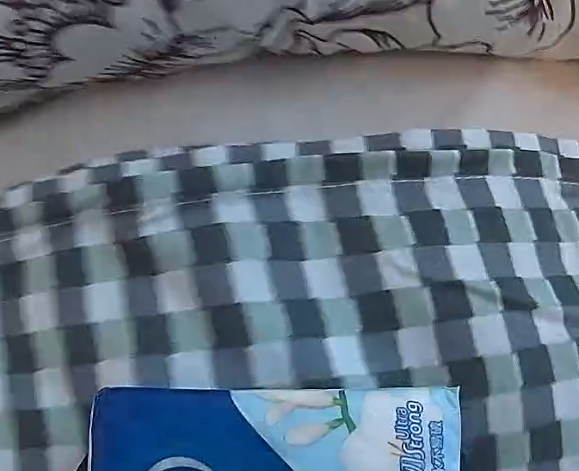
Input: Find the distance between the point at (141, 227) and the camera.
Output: About 12.8 cm.
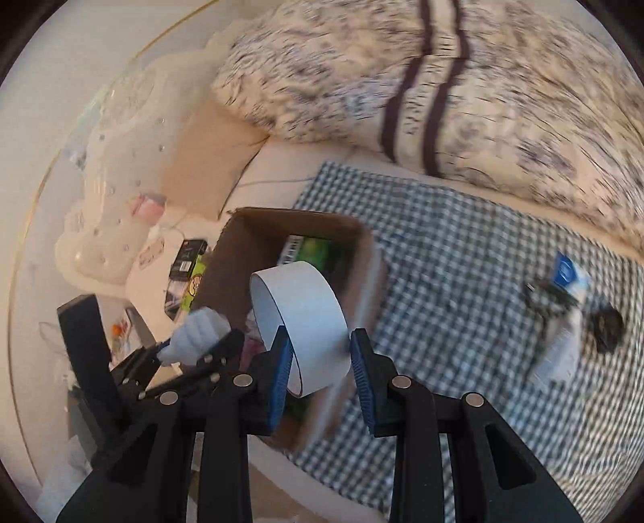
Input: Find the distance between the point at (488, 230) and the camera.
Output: About 31.7 cm.
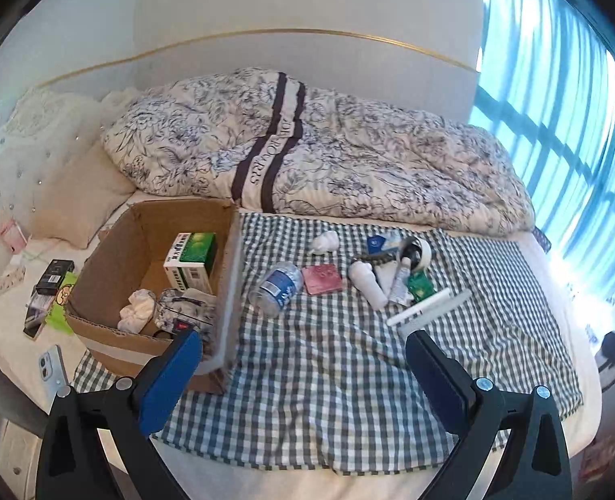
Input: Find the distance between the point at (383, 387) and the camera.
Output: About 31.6 cm.
